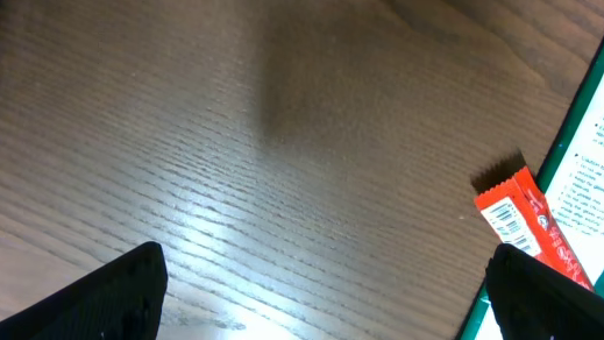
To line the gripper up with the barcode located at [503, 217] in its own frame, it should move 9.2 cm to the right and 5.2 cm down.
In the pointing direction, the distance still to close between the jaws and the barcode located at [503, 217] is 8.3 cm.
